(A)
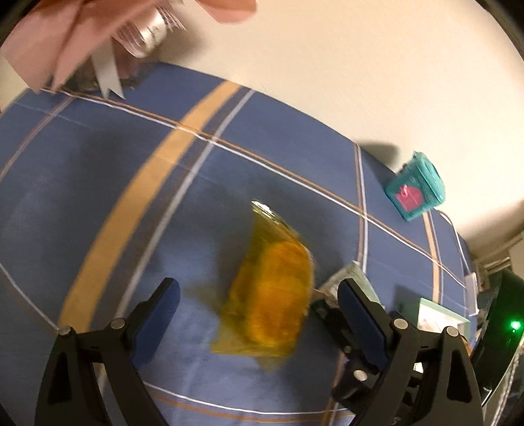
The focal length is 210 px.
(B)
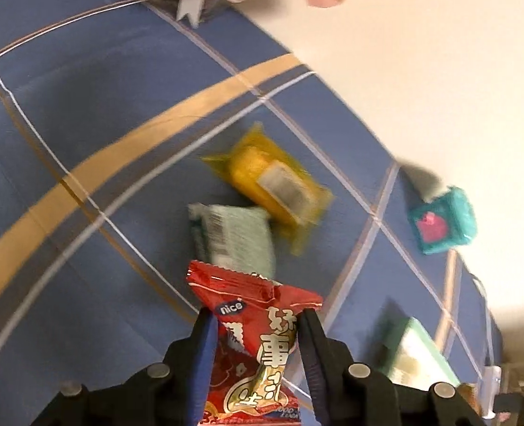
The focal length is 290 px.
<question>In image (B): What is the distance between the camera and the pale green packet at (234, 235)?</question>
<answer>The pale green packet at (234, 235) appears at a camera distance of 0.209 metres.</answer>
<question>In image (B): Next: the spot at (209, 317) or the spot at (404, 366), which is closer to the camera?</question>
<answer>Between the spot at (404, 366) and the spot at (209, 317), the nearer to the camera turns out to be the spot at (209, 317).</answer>
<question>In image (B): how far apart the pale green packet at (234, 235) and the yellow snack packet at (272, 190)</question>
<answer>A straight line from the pale green packet at (234, 235) to the yellow snack packet at (272, 190) would be 0.047 metres long.</answer>
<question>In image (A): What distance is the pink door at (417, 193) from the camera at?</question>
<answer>The distance between the lens and the pink door at (417, 193) is 0.252 metres.</answer>
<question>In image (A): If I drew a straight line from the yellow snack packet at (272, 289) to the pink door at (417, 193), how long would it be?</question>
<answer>As the crow flies, the yellow snack packet at (272, 289) to the pink door at (417, 193) is 0.274 metres.</answer>
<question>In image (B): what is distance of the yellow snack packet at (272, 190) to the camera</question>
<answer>The distance between the lens and the yellow snack packet at (272, 190) is 0.227 metres.</answer>
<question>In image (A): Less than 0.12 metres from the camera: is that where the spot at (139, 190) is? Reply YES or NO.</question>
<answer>NO.</answer>
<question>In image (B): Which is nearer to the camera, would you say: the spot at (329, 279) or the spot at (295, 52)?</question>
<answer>The spot at (329, 279) and the spot at (295, 52) differ in depth, and the closer of them is the spot at (329, 279).</answer>
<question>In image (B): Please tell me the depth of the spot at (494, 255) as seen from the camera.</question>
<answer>From where the picture was taken, the spot at (494, 255) is about 0.434 metres away.</answer>
